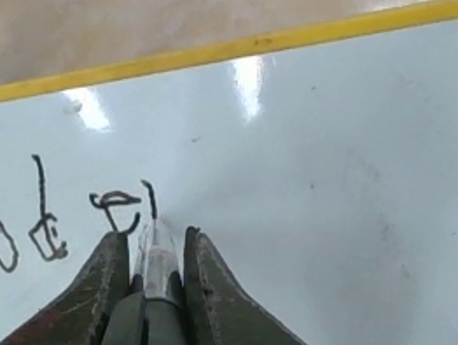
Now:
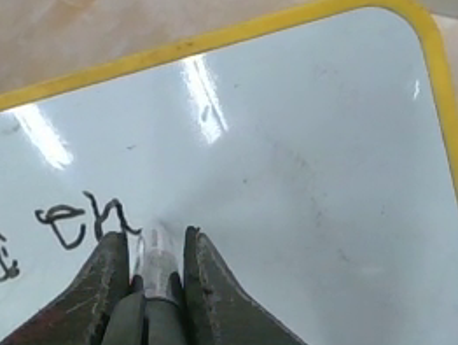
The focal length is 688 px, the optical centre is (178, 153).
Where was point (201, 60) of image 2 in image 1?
[278, 58]
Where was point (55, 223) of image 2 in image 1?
[108, 208]
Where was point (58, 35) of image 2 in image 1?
[112, 5]
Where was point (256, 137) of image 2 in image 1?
[334, 141]
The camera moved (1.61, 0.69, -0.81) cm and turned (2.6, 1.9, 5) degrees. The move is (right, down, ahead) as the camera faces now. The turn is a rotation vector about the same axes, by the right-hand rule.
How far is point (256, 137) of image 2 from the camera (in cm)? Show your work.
Same point in image 1: (334, 141)
Lens distortion: small
With the camera's turn undone = (334, 141) rotated by (-2.6, -1.9, -5) degrees = (310, 160)
Shift in x = 310 - 256 = 54 px
Pixels from centre = 310 - 178 = 132 px
Depth = (focal length × move right - pixels from centre × move ahead) / shift = (688 × 1.61 - 132 × (-0.81)) / 54 = (1107.68 - (-106.92)) / 54 = 1214.6 / 54 = 22.5 cm
